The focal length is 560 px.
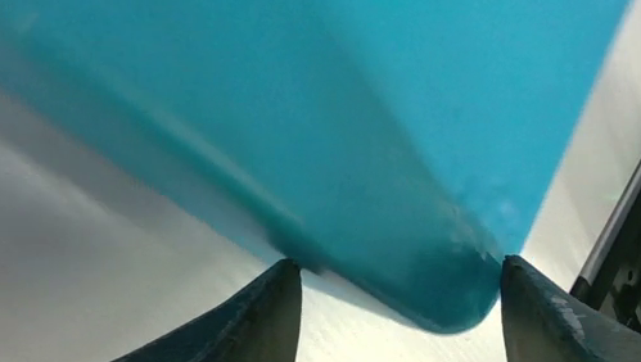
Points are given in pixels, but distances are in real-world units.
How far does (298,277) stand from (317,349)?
6.1 centimetres

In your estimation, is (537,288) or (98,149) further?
(98,149)

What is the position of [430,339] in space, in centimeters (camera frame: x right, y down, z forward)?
(4.5, 6.5, 22.1)

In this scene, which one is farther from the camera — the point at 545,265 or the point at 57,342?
the point at 545,265

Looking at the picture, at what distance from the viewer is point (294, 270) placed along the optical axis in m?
0.136

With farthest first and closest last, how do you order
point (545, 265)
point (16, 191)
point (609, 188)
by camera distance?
point (609, 188) > point (545, 265) > point (16, 191)

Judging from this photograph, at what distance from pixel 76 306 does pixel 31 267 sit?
0.047 ft

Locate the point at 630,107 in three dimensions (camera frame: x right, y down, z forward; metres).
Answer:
(0.182, -0.044, 0.305)

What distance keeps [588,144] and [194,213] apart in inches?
8.55

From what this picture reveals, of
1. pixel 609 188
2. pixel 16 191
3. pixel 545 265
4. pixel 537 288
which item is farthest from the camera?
pixel 609 188

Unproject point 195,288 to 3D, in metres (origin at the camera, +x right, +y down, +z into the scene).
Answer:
(-0.035, 0.031, 0.164)

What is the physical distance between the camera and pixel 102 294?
0.494 ft

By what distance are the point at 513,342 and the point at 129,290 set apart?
9.9 centimetres

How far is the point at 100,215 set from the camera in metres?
0.149

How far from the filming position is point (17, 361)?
0.141 metres

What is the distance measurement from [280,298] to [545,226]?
0.608 ft

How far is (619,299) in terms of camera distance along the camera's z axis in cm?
29.4

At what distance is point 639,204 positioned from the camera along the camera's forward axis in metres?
0.310

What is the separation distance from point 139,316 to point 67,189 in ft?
0.125

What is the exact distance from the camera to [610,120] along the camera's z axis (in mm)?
292

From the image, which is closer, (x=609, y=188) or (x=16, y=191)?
(x=16, y=191)

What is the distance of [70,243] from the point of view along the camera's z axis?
14.6 centimetres

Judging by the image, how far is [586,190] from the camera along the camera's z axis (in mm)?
283
